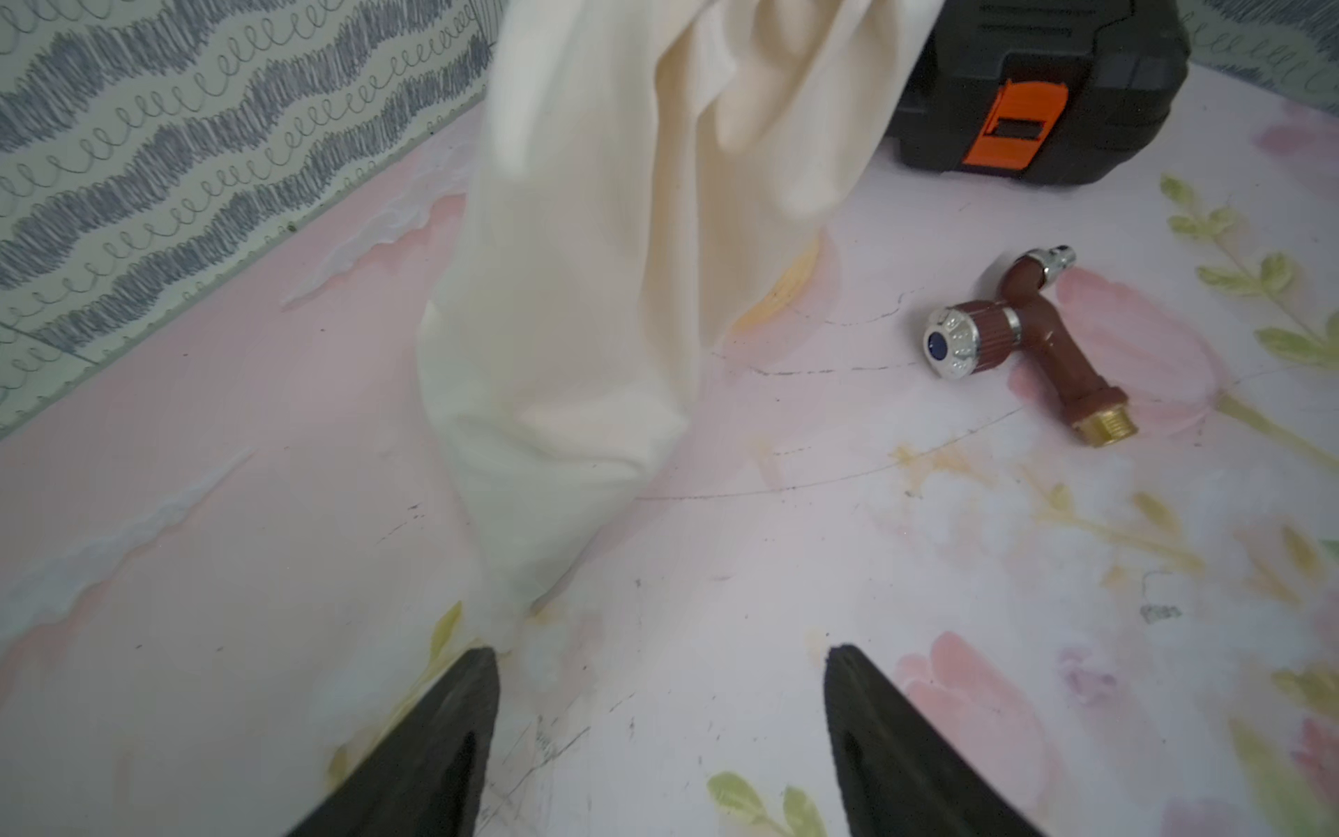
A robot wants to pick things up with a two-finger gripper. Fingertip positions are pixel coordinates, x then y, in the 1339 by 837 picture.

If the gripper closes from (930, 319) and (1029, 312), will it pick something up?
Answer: No

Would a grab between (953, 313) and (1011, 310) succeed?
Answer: No

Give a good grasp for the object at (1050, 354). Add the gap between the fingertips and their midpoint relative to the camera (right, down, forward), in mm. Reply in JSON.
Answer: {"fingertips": [[969, 283], [994, 399]], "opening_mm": 73, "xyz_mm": [187, -38, 274]}

